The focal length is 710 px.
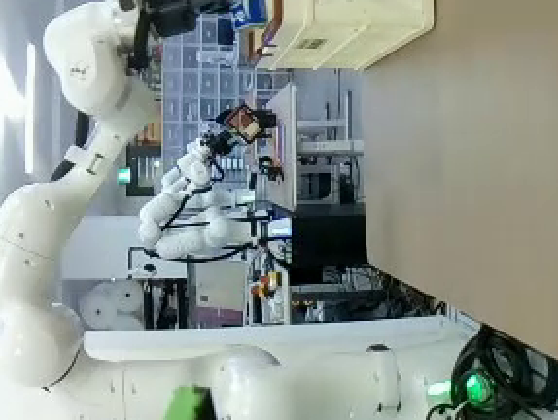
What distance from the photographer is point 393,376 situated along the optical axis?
3.328 ft

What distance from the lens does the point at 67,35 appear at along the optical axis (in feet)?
3.067

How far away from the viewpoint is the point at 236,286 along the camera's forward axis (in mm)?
3818

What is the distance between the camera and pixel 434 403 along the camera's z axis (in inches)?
39.76
